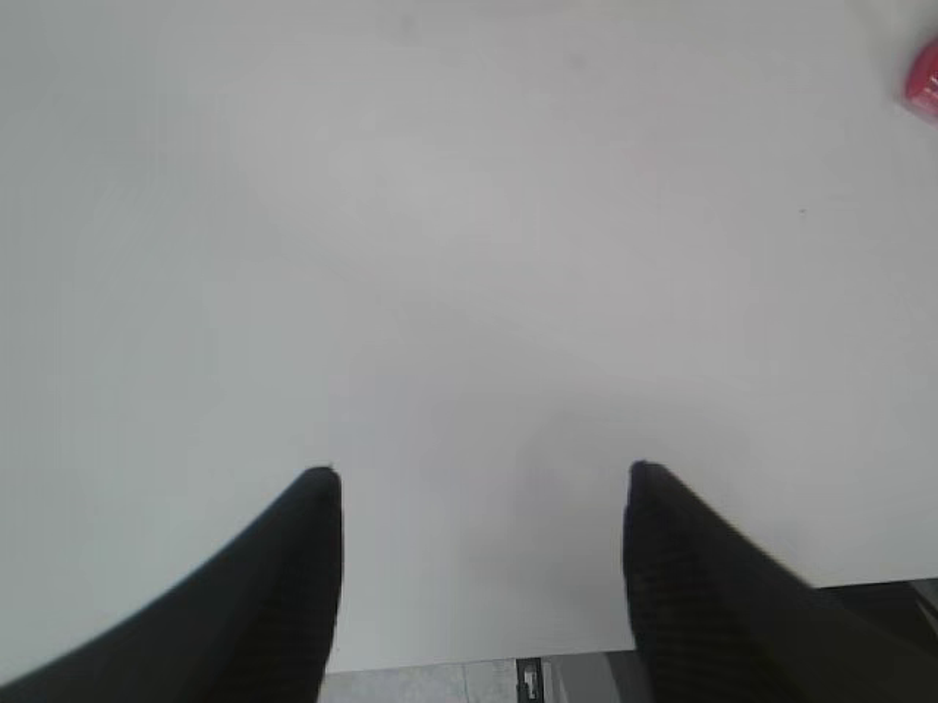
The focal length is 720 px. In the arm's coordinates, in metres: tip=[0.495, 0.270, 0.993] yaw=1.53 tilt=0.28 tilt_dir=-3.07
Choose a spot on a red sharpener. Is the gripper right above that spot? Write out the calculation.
Red sharpener: at (924, 75)
Where the gripper would land: (491, 352)
Gap right in the image ≈ 0.189 m
Gap up in the image ≈ 0.128 m
Image right, in the arm's axes = (cos(yaw), sin(yaw)) = (cos(1.53), sin(1.53)) = (0.041, 0.999)
Image up, in the arm's axes = (-sin(yaw), cos(yaw)) = (-0.999, 0.041)
Move = gap right × image right + gap up × image up = 0.189 × (0.041, 0.999) + 0.128 × (-0.999, 0.041) = (-0.120, 0.194) m
New position = tip + move = (0.495, 0.270) + (-0.120, 0.194) = (0.375, 0.464) m
Length of the move = √((-0.120)² + 0.194²) = 0.228 m
Lined up (within 0.02 m)? 0.228 ≥ 0.02, so no
